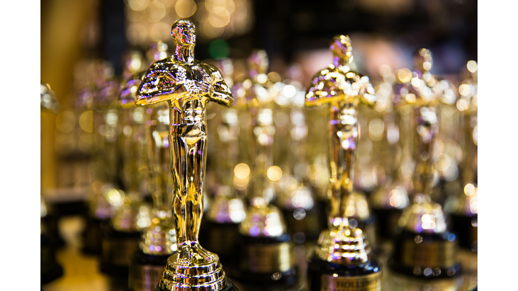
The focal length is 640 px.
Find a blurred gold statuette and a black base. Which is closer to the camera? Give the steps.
Blurred gold statuette: at (341, 150), depth ≈ 50.9 cm
Black base: at (411, 269), depth ≈ 59.3 cm
Compare the depths: 50.9 < 59.3
Answer: blurred gold statuette
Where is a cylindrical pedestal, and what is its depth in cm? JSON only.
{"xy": [425, 255], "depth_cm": 58.9}
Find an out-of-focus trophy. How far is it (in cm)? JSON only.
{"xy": [262, 214], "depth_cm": 58.1}
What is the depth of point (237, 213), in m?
0.64
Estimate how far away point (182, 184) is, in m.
0.46
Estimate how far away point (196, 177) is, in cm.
45.9
